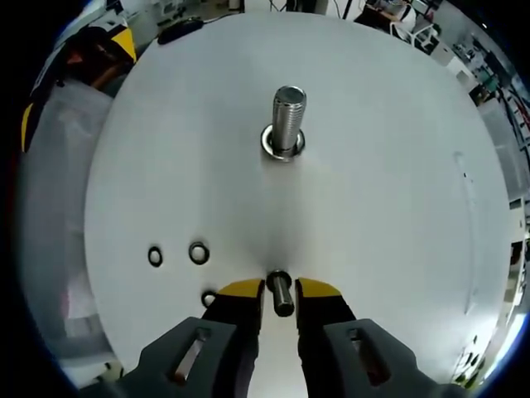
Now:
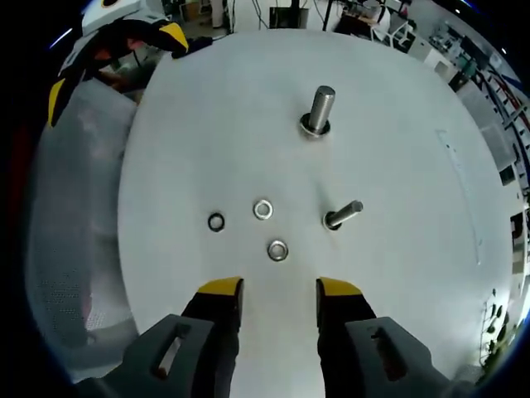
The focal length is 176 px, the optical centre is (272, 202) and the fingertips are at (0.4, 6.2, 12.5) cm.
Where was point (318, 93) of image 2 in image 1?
[276, 100]
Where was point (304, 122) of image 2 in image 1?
[268, 138]
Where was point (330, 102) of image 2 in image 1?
[297, 113]
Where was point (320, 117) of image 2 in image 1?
[286, 134]
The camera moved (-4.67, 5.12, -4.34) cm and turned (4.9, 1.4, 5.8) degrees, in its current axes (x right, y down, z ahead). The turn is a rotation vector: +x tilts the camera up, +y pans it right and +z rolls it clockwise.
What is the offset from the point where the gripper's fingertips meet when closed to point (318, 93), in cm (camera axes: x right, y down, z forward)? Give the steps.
Same point in image 1: (276, 100)
Lens distortion: too large to triangulate
Estimated depth ≈ 13.6 cm
Right of the camera ≈ 4.2 cm
Down from the camera ≈ -10.1 cm
Offset = (right, down, depth) − fingertips = (4.2, -10.1, 13.6) − (0.4, 6.2, 12.5) = (3.8, -16.3, 1.1) cm
Would closing now pinch that exact spot? no
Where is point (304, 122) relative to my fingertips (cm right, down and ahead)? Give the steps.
Same point in image 1: (268, 138)
Lens distortion: small
Without the rotation = (268, 138) rotated by (-4.9, -1.4, -5.8) degrees = (258, 155)
Parallax in x = 258 − 304 = -46 px
Pixels from centre = 258 − 272 = -14 px
Depth = (focal length × move right − pixels from centre × move ahead) / parallax = (176 × (-4.67) − (-14) × (-4.34)) / (-46) = (-821.92 − 60.76) / (-46) = -882.68 / (-46) = 19.2 cm
Right of the camera ≈ 3.8 cm
Down from the camera ≈ -9.5 cm
Offset = (right, down, depth) − fingertips = (3.8, -9.5, 19.2) − (0.4, 6.2, 12.5) = (3.4, -15.7, 6.7) cm
Would closing now pinch that exact spot? no
